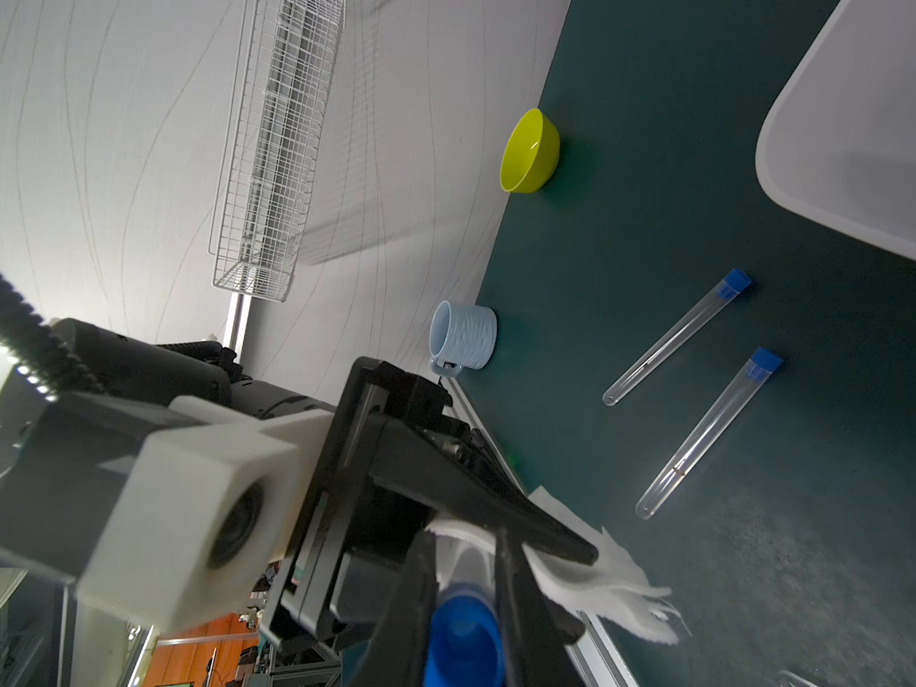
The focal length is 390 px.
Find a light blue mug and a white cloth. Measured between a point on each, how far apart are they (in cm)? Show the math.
Light blue mug: at (464, 338), depth ≈ 60.4 cm
White cloth: at (605, 577), depth ≈ 11.5 cm
Offset across the image ≈ 7.2 cm
Depth offset = 60.4 - 11.5 = 48.9 cm
Total distance = √(offset across the image² + depth offset²) = √(7.2² + 48.9²) = 49.4 cm
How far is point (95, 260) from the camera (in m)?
0.558
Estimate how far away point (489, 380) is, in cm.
61.6
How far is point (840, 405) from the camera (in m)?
0.227
